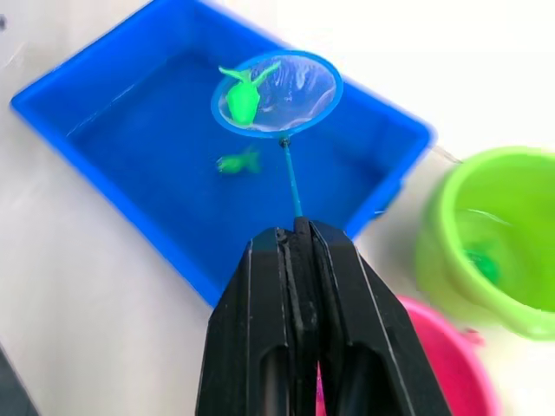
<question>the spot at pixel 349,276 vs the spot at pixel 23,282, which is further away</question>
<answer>The spot at pixel 23,282</answer>
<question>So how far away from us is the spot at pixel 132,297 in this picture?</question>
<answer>Approximately 267mm</answer>
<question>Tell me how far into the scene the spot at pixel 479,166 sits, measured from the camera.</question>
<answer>Approximately 203mm</answer>
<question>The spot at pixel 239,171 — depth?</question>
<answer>Approximately 287mm</answer>
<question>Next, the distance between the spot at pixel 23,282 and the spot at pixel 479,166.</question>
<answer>Approximately 357mm</answer>
